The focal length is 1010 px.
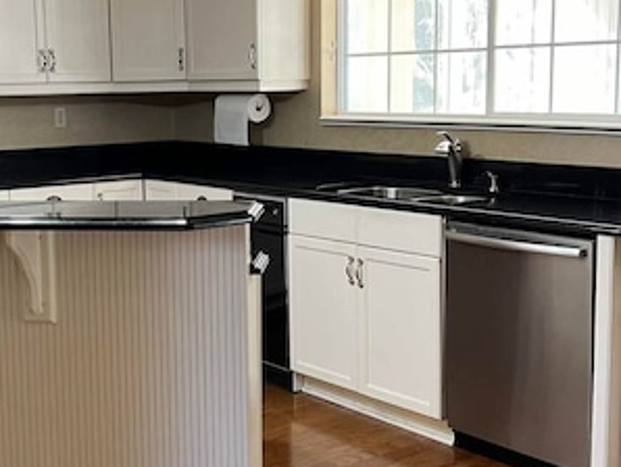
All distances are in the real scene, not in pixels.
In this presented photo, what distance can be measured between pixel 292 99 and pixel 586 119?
5.13 ft

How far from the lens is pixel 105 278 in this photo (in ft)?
8.03

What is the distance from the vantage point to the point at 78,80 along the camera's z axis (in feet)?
16.0

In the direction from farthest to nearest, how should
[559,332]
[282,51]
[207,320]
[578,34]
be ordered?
[282,51], [578,34], [559,332], [207,320]

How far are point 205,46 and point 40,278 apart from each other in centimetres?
258

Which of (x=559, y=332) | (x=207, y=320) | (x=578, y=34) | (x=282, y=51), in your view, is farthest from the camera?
(x=282, y=51)

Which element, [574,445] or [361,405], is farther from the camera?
[361,405]

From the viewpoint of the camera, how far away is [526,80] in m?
4.02

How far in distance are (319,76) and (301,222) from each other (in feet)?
3.06

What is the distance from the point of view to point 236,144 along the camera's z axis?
16.6ft

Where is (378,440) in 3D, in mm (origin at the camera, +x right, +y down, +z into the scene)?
(245, 765, 3781)

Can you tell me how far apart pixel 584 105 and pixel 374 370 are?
4.15 feet

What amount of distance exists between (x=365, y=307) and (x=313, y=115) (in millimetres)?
1251

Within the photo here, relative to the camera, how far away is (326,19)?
4698mm

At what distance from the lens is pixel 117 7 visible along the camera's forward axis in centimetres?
494

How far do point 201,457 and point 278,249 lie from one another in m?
1.82

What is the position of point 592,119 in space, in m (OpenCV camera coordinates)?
(1.02, -0.42, 3.78)

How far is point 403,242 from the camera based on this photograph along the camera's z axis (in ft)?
12.1

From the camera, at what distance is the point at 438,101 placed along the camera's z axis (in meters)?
4.35

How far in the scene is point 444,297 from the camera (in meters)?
3.58

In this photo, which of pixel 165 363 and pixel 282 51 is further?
pixel 282 51

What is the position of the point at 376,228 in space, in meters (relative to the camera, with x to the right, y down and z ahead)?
(0.24, -0.02, 3.79)

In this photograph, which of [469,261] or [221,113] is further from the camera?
[221,113]
